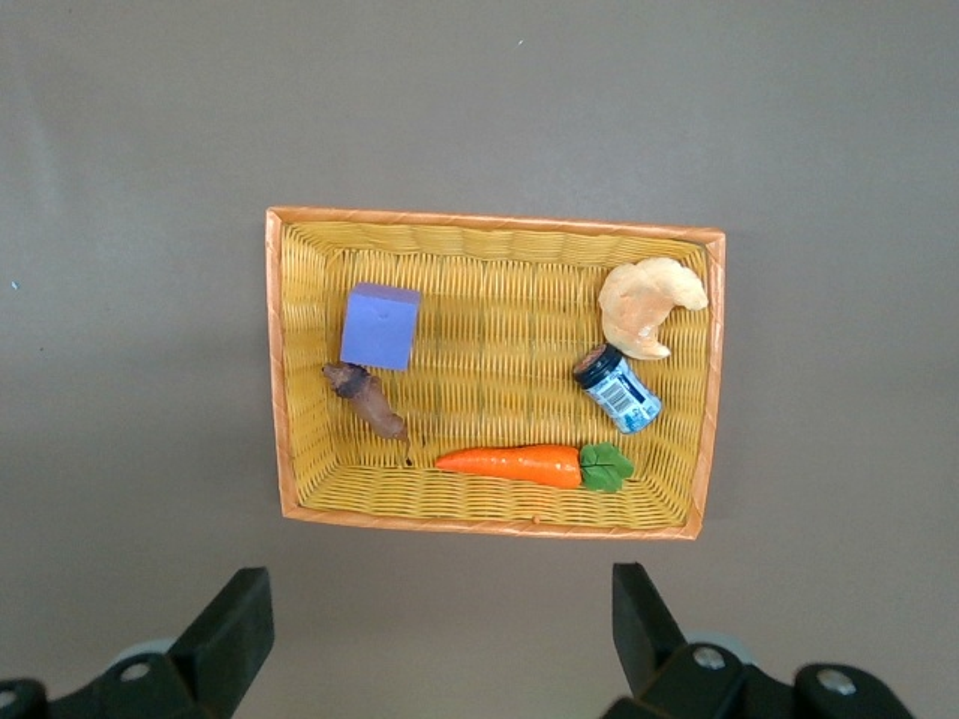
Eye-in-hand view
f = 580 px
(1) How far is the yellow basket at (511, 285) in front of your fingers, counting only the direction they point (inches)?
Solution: 16.0
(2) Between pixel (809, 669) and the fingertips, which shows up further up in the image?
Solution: the fingertips
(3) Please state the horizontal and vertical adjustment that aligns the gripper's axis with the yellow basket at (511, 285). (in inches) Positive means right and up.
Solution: (+1.7, +3.4)
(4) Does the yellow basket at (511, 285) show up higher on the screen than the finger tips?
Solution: yes
